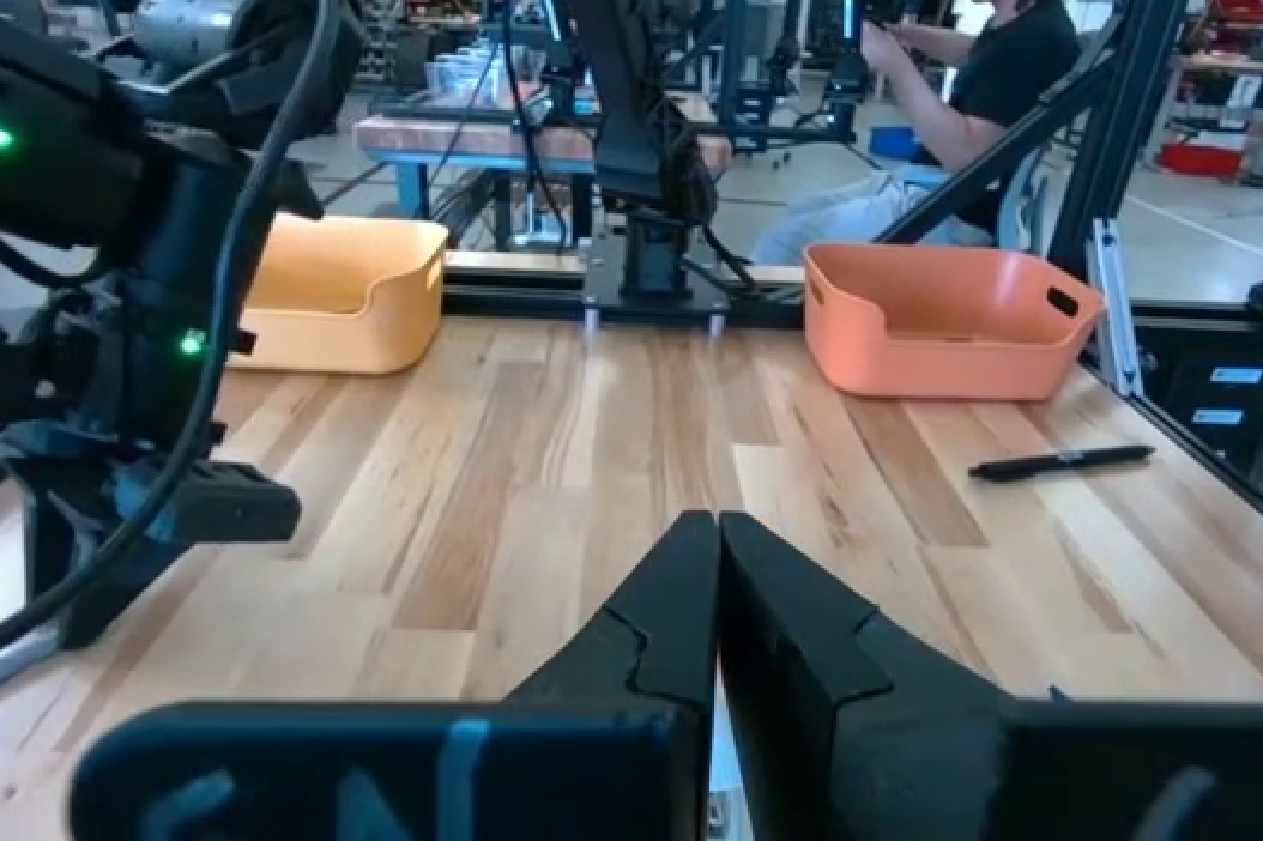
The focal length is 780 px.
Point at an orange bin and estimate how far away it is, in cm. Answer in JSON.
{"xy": [964, 324], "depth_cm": 65.9}
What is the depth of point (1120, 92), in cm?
59.6
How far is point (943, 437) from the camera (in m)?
0.524
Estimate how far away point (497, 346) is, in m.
0.618
